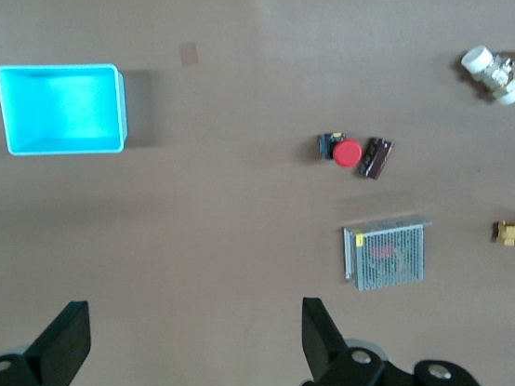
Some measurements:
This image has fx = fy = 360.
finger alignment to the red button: Right 17.7 cm, up 6.1 cm
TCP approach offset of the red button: 32.1 cm
